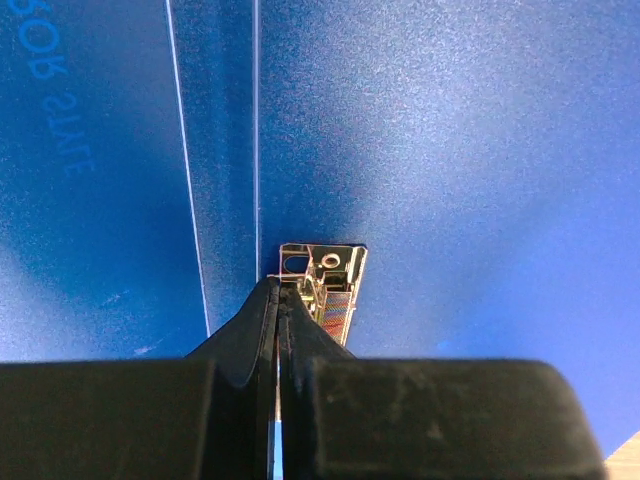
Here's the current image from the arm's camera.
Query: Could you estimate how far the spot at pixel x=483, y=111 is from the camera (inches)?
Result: Around 4.8 in.
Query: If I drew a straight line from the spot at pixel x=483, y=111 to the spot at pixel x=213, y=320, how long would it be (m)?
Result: Around 0.112 m.
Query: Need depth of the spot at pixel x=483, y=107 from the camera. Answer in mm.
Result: Around 120 mm.
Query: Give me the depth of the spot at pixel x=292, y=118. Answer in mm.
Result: Around 113 mm.
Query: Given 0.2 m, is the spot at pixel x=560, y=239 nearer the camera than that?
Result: Yep.
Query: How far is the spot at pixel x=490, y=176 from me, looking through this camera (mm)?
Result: Around 135 mm.
